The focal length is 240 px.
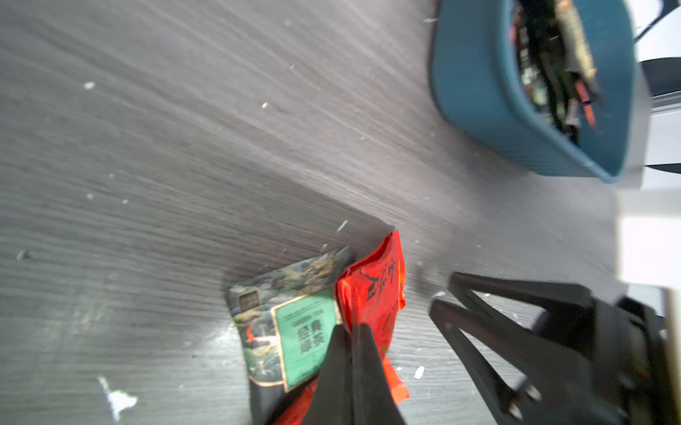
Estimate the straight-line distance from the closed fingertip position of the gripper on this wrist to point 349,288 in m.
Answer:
0.02

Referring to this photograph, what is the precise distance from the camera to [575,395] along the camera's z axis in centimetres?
9.9

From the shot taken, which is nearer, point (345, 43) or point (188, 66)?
point (188, 66)

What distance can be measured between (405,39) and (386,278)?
162 millimetres

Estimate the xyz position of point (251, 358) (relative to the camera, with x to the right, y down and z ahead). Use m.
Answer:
(-0.048, 0.074, 0.122)

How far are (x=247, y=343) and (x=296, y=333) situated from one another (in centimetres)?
2.5

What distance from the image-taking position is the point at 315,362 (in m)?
0.14

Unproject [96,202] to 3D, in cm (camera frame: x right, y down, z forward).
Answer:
(-10.3, -0.1, 9.8)

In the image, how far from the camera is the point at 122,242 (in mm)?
102

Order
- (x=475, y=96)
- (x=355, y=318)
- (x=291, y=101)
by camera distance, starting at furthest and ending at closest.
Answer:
(x=475, y=96)
(x=291, y=101)
(x=355, y=318)

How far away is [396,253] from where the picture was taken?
145 millimetres

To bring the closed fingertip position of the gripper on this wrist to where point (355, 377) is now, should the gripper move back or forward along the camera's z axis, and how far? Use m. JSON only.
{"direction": "back", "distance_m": 0.033}

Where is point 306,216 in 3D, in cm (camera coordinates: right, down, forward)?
(-2.3, 0.6, 14.3)

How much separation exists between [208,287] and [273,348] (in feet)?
0.15

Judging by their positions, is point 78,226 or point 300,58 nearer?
point 78,226

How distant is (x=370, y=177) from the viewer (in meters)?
0.17

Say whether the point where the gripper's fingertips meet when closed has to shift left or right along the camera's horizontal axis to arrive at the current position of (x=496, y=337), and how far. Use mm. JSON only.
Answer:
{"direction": "right", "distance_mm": 80}

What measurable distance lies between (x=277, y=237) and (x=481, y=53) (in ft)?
0.52

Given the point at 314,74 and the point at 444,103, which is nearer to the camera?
the point at 314,74

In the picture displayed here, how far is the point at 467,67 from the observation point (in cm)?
15.5

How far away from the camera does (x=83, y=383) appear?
9.7 centimetres

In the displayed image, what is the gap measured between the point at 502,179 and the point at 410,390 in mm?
206

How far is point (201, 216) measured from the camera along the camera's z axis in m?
0.12

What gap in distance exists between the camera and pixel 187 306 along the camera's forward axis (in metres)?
0.11

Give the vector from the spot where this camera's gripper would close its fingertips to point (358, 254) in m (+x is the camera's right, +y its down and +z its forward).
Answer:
(0.009, -0.020, 0.066)

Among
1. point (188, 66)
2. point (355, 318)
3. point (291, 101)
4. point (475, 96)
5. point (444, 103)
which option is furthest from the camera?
point (444, 103)

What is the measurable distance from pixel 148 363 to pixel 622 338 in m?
0.22
